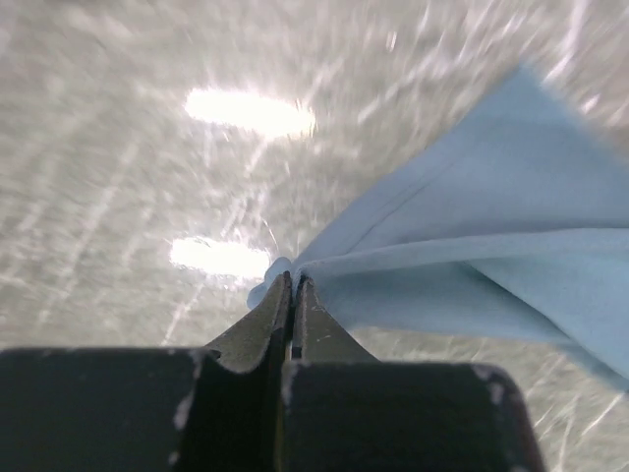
(1) does pixel (545, 291) exceed 30 inches in distance from the camera
Solution: No
(2) Of pixel (320, 336) and pixel (237, 430), is the latter farther from the camera?
Solution: No
(3) Would pixel (49, 52) be more than 8 inches from the camera in this shot?
Solution: Yes
(4) Compute the depth of pixel (272, 181) in camera coordinates.
Solution: Around 12.8 inches
(5) In this picture, how far from the camera is pixel (328, 163)?
Solution: Around 12.7 inches
